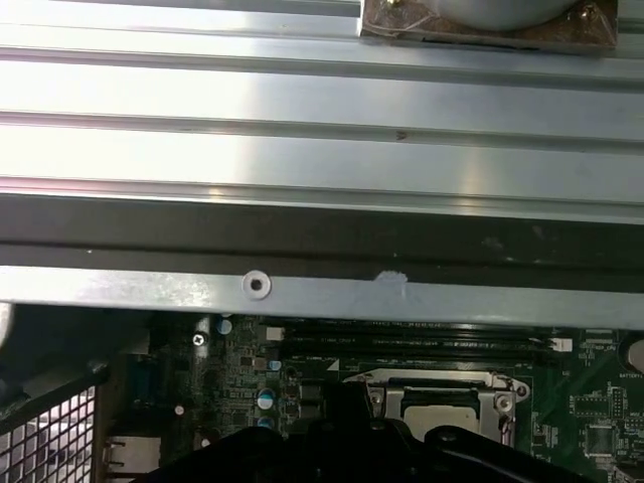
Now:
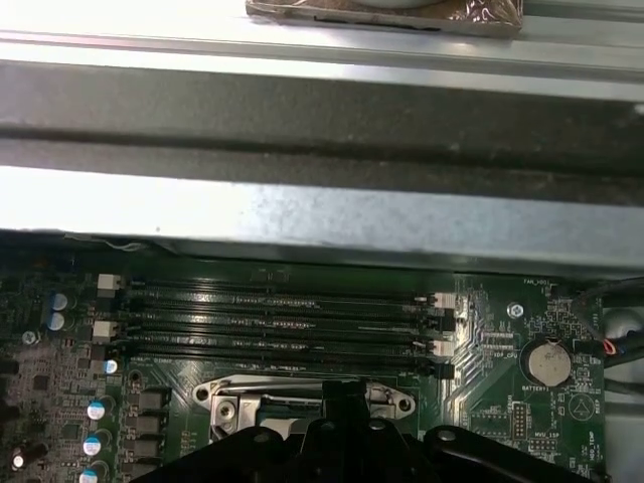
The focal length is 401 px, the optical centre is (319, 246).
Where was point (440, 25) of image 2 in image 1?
[539, 45]
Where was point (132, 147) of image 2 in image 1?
[600, 272]
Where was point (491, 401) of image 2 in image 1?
[593, 387]
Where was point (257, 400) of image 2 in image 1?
[401, 391]
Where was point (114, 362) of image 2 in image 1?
[278, 361]
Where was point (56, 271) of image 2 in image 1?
hidden
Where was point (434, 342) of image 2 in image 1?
[553, 339]
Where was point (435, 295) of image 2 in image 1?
hidden
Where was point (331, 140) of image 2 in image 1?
moved
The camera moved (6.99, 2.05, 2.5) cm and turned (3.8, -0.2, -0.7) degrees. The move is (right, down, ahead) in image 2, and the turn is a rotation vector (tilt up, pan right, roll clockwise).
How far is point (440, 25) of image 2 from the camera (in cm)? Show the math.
Same point in image 1: (539, 45)
Lens distortion: small
Without the rotation = (539, 45) rotated by (-3.8, 0.2, 0.7) degrees = (536, 80)
Disparity in x = 536 - 440 = 96 px
Pixels from centre = 536 - 319 = 217 px
Depth = (focal length * move right - pixels from centre * move ahead) / disparity = (401 * 6.99 - 217 * 2.5) / 96 = (2802.99 - 542.5) / 96 = 2260.49 / 96 = 23.5 cm
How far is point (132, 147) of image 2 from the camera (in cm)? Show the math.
Same point in image 1: (600, 272)
Lens distortion: small
Without the rotation = (600, 272) rotated by (-3.8, 0.2, 0.7) degrees = (604, 302)
Disparity in x = 604 - 132 = 472 px
Pixels from centre = 604 - 319 = 285 px
Depth = (focal length * move right - pixels from centre * move ahead) / disparity = (401 * 6.99 - 285 * 2.5) / 472 = (2802.99 - 712.5) / 472 = 2090.49 / 472 = 4.4 cm
